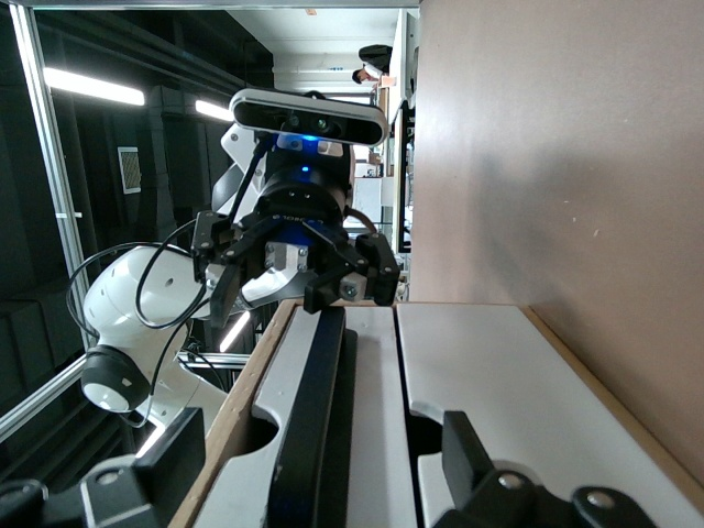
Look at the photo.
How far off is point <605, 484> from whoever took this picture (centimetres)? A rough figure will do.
16 cm
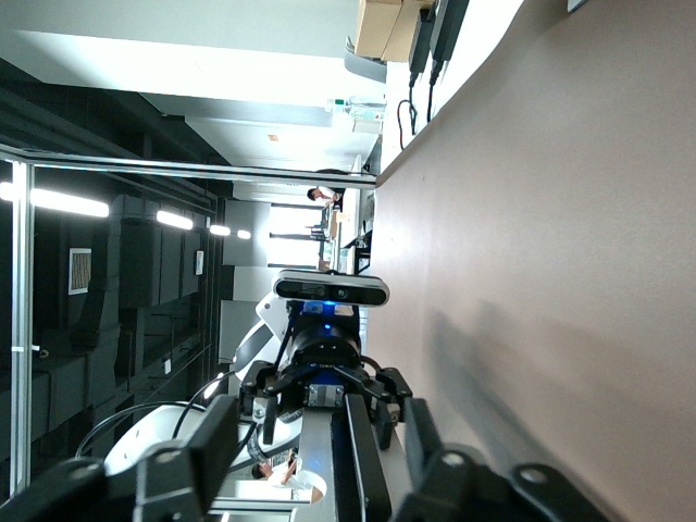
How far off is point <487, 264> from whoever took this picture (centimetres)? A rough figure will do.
44 cm
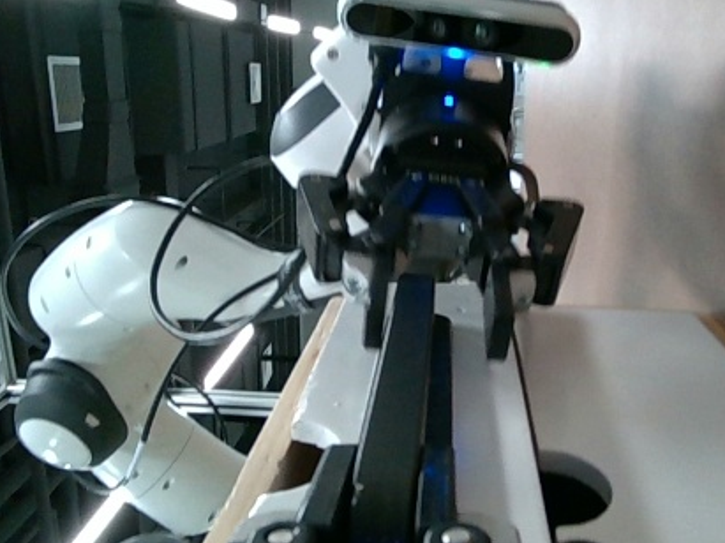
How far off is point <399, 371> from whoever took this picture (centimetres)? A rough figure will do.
18 cm
